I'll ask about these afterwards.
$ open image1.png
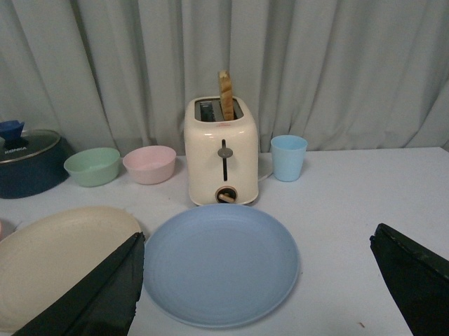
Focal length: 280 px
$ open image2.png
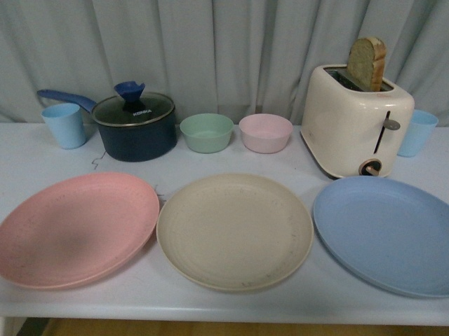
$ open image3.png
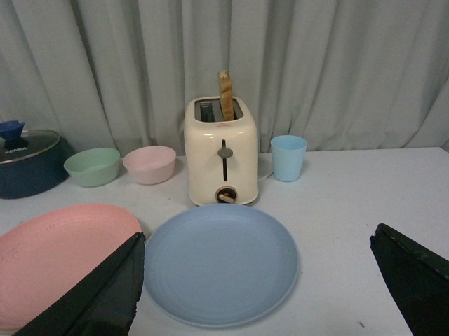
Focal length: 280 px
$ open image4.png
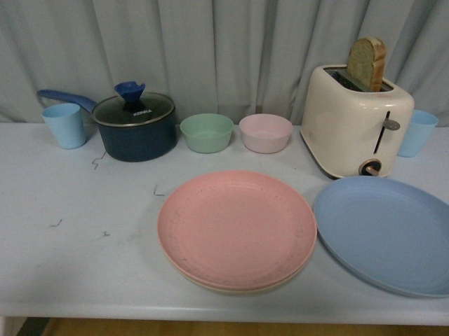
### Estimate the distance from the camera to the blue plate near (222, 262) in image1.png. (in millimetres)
Roughly 418 mm

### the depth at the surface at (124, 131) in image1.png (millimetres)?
Roughly 684 mm

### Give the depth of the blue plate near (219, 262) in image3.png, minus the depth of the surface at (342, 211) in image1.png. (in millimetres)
-102 mm

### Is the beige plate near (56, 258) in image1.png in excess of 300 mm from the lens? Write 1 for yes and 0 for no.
1

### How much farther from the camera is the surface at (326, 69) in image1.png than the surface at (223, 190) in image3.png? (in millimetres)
111 mm

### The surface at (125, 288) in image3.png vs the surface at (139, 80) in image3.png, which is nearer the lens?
The surface at (125, 288) in image3.png

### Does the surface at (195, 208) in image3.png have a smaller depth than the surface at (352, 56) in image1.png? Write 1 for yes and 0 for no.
1

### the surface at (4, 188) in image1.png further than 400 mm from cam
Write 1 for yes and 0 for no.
1

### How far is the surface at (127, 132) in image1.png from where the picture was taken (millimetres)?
Roughly 684 mm

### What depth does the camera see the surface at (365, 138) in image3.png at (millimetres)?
Roughly 719 mm

